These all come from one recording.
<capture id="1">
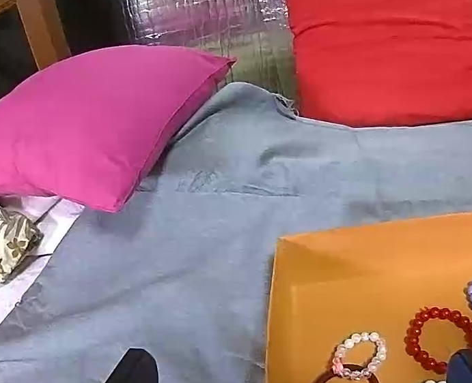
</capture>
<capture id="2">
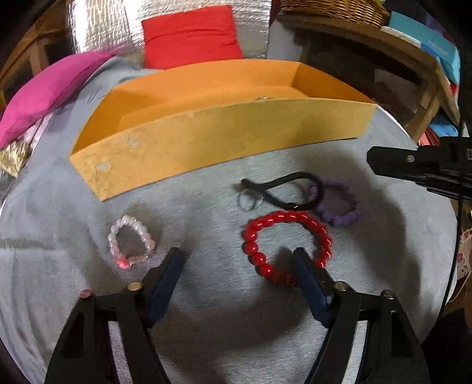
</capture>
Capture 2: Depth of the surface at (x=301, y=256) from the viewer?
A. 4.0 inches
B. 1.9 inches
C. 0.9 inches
A. 4.0 inches
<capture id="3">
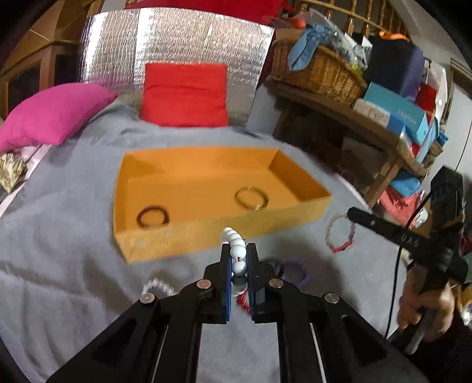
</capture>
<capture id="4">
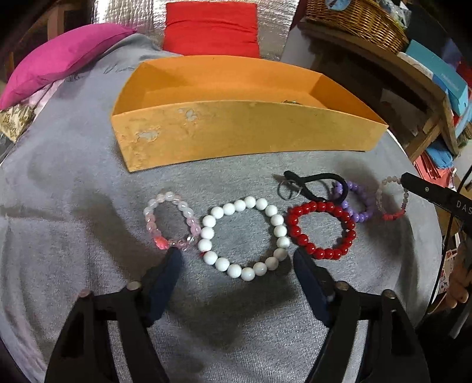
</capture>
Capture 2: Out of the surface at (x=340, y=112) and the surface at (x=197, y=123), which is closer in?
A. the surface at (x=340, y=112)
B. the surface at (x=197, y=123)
B. the surface at (x=197, y=123)
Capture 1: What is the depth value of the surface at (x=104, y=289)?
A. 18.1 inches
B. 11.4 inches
A. 18.1 inches
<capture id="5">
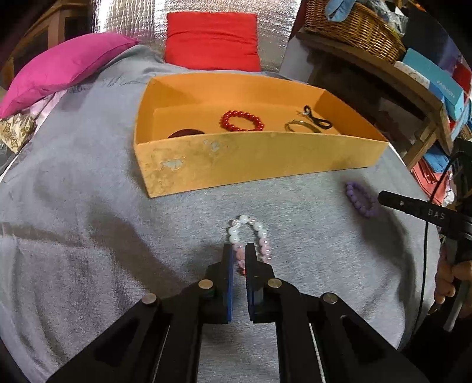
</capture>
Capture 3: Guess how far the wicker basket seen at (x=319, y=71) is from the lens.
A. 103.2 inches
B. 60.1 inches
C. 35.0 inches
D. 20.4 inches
D. 20.4 inches
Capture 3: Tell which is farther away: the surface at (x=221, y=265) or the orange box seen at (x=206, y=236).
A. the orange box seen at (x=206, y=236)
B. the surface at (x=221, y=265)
A. the orange box seen at (x=206, y=236)
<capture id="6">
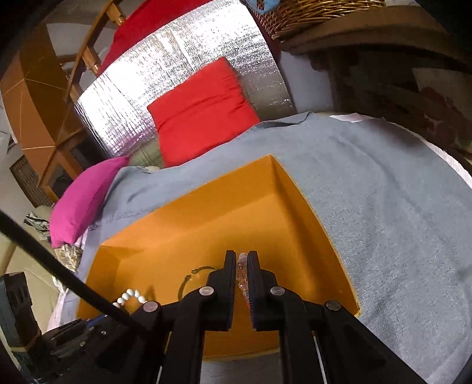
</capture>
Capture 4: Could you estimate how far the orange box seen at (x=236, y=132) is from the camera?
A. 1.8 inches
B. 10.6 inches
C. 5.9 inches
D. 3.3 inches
C. 5.9 inches
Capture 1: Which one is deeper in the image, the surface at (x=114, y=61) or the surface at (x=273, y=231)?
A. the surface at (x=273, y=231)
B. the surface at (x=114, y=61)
B. the surface at (x=114, y=61)
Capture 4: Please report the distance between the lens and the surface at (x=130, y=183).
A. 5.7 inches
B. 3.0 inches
A. 5.7 inches
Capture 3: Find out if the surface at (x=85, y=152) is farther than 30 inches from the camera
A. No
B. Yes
A. No
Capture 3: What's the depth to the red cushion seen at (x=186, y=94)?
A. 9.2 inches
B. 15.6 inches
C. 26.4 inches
C. 26.4 inches
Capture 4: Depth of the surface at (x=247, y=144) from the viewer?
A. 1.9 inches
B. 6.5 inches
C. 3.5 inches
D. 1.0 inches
B. 6.5 inches
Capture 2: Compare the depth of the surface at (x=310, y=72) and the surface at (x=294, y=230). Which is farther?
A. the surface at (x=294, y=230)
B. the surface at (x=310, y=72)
B. the surface at (x=310, y=72)
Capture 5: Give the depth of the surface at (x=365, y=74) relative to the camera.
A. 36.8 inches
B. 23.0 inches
B. 23.0 inches
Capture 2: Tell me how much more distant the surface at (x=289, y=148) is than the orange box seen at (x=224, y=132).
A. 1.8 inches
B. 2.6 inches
A. 1.8 inches
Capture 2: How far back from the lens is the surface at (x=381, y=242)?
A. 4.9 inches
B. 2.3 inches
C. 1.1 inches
A. 4.9 inches
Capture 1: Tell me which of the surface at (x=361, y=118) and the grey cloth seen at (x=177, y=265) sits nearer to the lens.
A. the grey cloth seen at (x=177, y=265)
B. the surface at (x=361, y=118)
A. the grey cloth seen at (x=177, y=265)
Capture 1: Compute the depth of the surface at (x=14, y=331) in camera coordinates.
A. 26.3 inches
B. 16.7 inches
B. 16.7 inches
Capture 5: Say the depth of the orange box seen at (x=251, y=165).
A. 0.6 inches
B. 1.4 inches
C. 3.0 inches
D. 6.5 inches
D. 6.5 inches
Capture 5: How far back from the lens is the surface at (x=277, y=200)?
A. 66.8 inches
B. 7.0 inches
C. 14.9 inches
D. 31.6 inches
B. 7.0 inches
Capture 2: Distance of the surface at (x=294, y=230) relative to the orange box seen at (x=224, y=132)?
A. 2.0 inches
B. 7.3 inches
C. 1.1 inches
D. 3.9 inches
D. 3.9 inches
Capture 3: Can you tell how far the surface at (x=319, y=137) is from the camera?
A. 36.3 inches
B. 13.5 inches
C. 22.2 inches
A. 36.3 inches
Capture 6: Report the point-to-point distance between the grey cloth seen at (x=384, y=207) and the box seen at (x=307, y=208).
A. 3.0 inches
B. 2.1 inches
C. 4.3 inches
C. 4.3 inches
